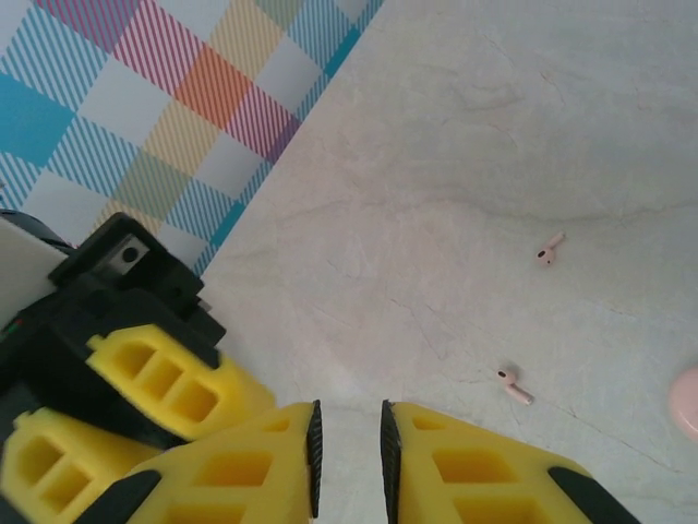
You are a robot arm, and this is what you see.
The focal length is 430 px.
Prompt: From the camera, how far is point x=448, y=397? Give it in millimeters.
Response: about 362 millimeters

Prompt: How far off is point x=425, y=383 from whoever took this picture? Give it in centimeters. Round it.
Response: about 38 centimeters

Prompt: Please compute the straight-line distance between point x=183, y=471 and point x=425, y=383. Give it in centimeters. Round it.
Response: about 34 centimeters

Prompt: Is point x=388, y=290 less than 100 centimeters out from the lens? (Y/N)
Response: Y

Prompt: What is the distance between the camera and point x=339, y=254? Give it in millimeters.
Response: about 508 millimeters

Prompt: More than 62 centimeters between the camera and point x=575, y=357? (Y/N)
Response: N

